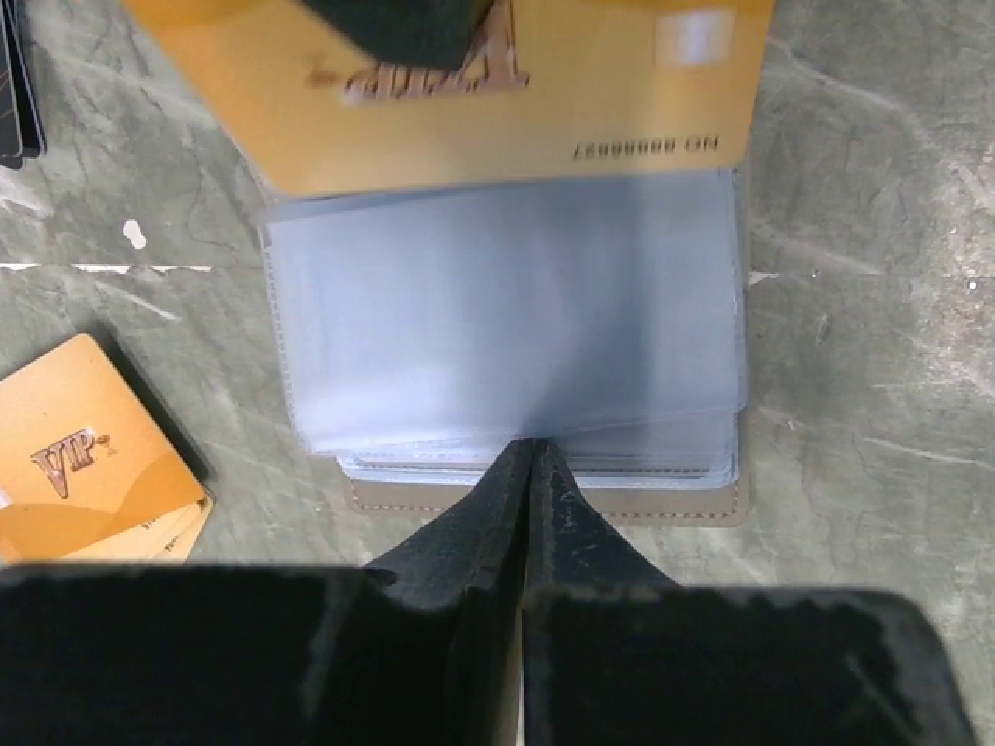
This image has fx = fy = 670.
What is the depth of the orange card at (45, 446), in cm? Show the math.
Physical span ≈ 5.4 cm
Opposite edges: (5, 380), (101, 540)
Span in pixels = √((101 - 5)² + (540 - 380)²) = 187 px
Depth = focal length × physical span / span in pixels = 670 × 5.4 / 187 = 19.3 cm
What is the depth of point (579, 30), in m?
0.090
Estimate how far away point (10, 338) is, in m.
0.189
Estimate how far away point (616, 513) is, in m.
0.168
